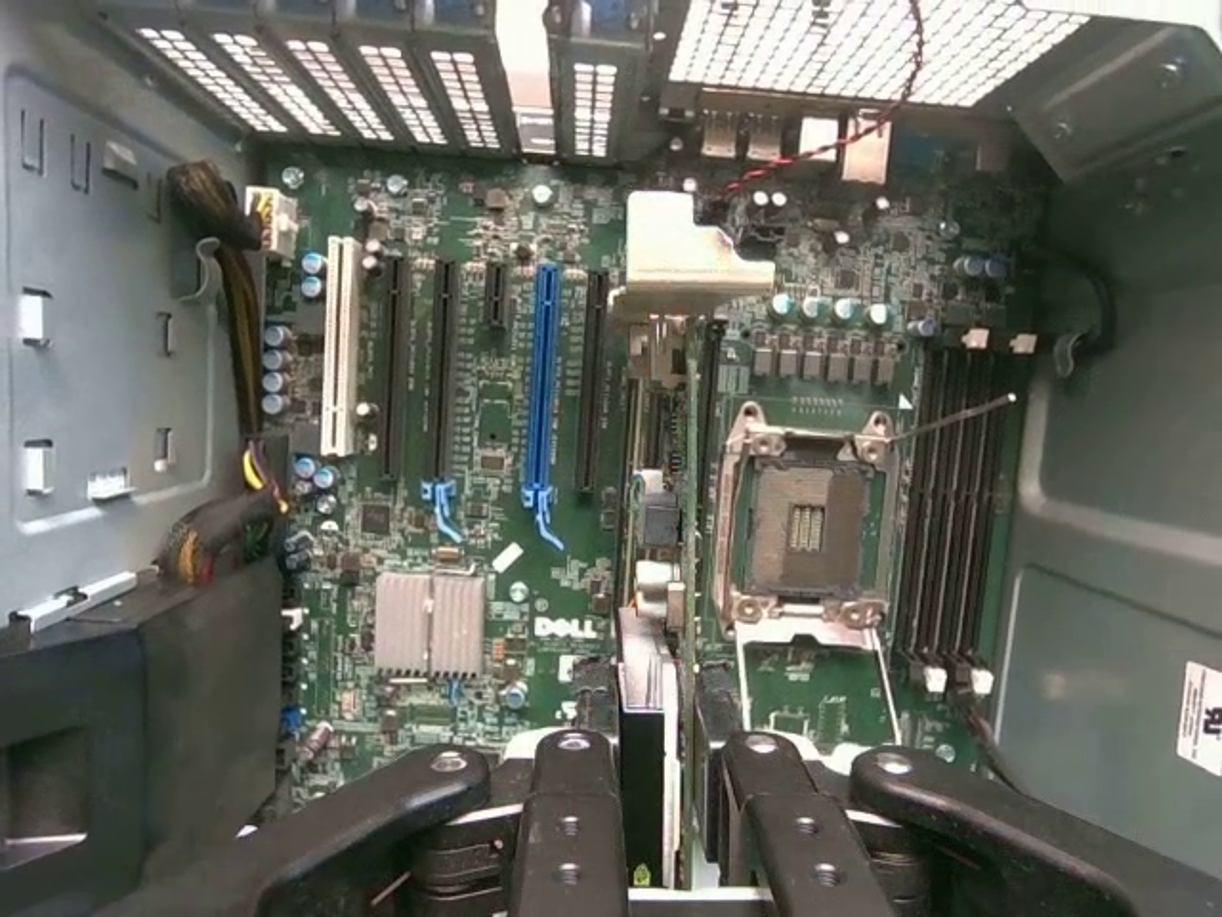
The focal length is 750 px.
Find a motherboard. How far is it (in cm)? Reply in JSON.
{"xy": [770, 476], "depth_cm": 31.9}
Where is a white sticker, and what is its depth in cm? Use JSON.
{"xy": [1198, 746], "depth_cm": 22.8}
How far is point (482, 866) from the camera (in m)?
0.10
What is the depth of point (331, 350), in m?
0.29
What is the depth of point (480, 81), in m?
0.23
